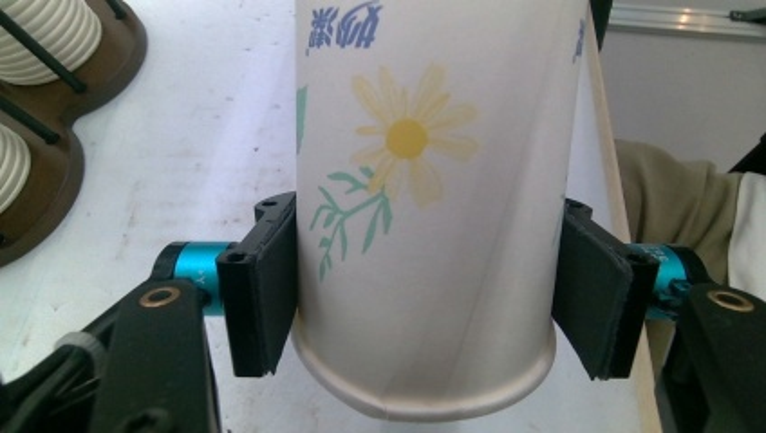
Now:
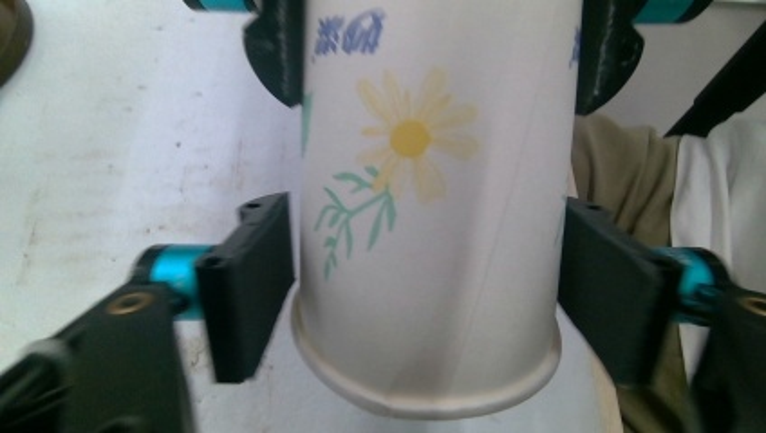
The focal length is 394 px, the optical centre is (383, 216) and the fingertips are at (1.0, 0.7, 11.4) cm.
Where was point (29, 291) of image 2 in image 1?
[125, 266]
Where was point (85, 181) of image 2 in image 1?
[177, 176]
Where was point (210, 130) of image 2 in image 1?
[284, 138]
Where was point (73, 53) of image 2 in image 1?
[176, 68]
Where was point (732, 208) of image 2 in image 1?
out of view
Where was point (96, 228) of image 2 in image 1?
[183, 216]
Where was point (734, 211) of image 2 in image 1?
out of view
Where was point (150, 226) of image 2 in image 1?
[228, 218]
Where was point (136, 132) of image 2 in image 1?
[222, 137]
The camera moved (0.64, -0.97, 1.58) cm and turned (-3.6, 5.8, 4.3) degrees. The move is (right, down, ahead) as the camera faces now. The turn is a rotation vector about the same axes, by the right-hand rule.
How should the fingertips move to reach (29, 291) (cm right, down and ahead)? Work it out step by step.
In image 1: (125, 266)
Lens distortion: small
With the camera's turn undone = (125, 266) rotated by (3.6, -5.8, -4.3) degrees = (70, 266)
Disparity in x = 70 − 29 = 41 px
Pixels from centre = 70 − 383 = -313 px
Depth = (focal length × move right − pixels from centre × move ahead) / disparity = (394 × 0.64 − (-313) × 1.58) / 41 = (252.16 − (-494.54)) / 41 = 746.7 / 41 = 18.2 cm
Right of the camera ≈ -16.5 cm
Down from the camera ≈ 3.5 cm
From the fingertips = (right, down, depth) − fingertips = (-16.5, 3.5, 18.2) − (1.0, 0.7, 11.4) = (-17.5, 2.8, 6.8) cm
Between the fingers? no
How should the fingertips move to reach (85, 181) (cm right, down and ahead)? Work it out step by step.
In image 1: (177, 176)
Lens distortion: small
With the camera's turn undone = (177, 176) rotated by (3.6, -5.8, -4.3) degrees = (118, 166)
Disparity in x = 118 − 85 = 33 px
Pixels from centre = 118 − 383 = -265 px
Depth = (focal length × move right − pixels from centre × move ahead) / disparity = (394 × 0.64 − (-265) × 1.58) / 33 = (252.16 − (-418.7)) / 33 = 670.86 / 33 = 20.3 cm
Right of the camera ≈ -15.5 cm
Down from the camera ≈ -1.9 cm
From the fingertips = (right, down, depth) − fingertips = (-15.5, -1.9, 20.3) − (1.0, 0.7, 11.4) = (-16.5, -2.6, 8.9) cm
Between the fingers? no
